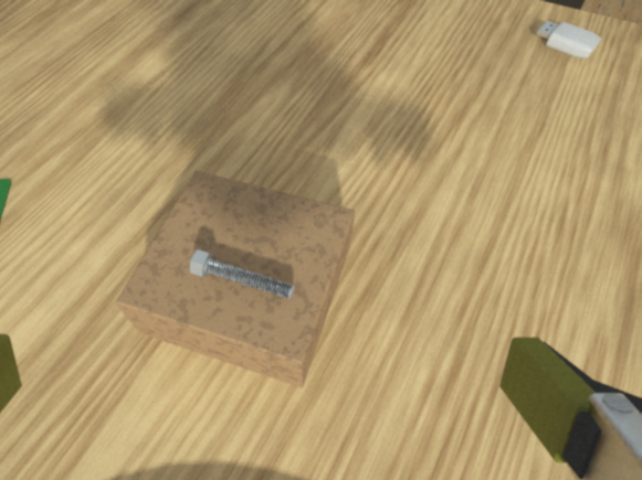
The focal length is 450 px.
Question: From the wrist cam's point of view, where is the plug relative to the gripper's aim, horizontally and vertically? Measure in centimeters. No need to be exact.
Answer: right: 19 cm, then up: 8 cm

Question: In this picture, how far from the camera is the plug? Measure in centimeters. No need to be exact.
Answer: approx. 29 cm

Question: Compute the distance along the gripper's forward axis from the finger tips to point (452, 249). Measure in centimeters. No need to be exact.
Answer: approx. 11 cm

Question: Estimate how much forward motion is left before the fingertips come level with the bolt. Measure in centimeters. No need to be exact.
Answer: approx. 7 cm

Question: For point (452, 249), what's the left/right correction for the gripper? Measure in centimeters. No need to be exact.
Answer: right: 9 cm

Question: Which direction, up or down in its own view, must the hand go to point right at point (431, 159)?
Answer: up

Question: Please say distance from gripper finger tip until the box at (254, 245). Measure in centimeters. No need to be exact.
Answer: approx. 9 cm

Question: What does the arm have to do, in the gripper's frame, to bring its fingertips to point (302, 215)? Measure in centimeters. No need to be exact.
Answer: right: 1 cm, then up: 0 cm, then forward: 10 cm

